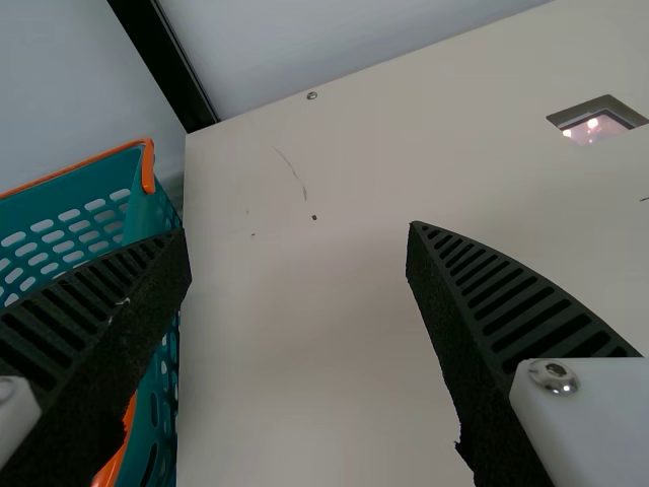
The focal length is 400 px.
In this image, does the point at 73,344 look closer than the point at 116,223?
Yes

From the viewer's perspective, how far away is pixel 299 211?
36.5 centimetres

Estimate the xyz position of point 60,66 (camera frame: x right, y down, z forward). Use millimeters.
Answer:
(-320, -206, 473)

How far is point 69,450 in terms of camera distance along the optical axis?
0.073 m

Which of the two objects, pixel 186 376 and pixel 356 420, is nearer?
pixel 356 420

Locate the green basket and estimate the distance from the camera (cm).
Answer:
(148, 208), 33.8 cm

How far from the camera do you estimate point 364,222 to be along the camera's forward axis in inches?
13.23

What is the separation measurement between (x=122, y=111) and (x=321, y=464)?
1.643 ft

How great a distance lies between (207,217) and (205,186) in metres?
0.051

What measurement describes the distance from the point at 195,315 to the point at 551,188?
30.1cm

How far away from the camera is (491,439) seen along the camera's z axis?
0.249ft

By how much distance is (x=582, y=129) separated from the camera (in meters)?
0.340

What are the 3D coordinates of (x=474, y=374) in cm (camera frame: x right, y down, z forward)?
(3.2, 2.9, 8.3)

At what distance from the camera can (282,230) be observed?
355mm

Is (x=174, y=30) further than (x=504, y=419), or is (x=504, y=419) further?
(x=174, y=30)

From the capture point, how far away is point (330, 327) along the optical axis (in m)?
0.282

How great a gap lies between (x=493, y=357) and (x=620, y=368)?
2.1 centimetres

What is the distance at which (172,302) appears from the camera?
0.402 feet
